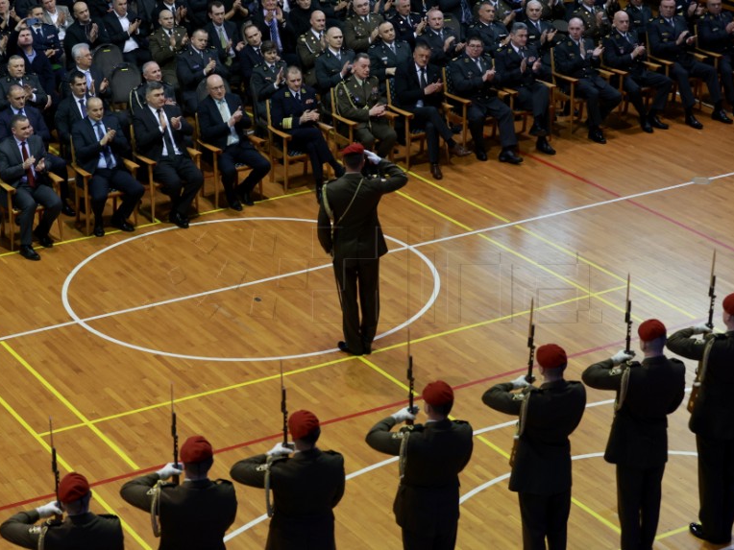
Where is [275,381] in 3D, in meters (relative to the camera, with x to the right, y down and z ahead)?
(-0.73, 0.85, 10.54)

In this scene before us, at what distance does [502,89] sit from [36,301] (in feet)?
21.4

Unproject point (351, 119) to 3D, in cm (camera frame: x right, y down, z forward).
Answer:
(-17, -171, 1458)

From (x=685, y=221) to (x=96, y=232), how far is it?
5.97m

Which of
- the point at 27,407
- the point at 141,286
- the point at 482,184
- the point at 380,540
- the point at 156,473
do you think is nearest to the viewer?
the point at 156,473

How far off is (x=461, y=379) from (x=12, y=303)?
4.08 m

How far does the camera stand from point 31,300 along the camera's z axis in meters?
11.8

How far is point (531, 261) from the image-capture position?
12651 mm

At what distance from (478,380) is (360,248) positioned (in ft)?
4.64

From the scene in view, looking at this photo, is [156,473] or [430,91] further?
[430,91]

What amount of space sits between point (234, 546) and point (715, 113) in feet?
34.8

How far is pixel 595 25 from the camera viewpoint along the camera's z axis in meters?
16.8

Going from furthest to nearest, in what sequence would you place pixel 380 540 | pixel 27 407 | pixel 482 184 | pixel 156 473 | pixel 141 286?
pixel 482 184
pixel 141 286
pixel 27 407
pixel 380 540
pixel 156 473

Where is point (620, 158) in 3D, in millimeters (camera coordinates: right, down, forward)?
(2941, -1351, 15419)

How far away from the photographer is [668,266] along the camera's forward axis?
12591mm

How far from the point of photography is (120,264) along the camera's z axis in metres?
12.5

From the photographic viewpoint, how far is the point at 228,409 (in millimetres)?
10113

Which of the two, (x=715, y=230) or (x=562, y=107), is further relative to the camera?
(x=562, y=107)

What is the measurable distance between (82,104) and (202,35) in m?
2.06

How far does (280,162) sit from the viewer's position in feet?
49.2

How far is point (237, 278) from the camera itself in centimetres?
1225

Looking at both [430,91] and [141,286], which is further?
[430,91]

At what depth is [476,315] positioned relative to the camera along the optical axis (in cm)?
1168
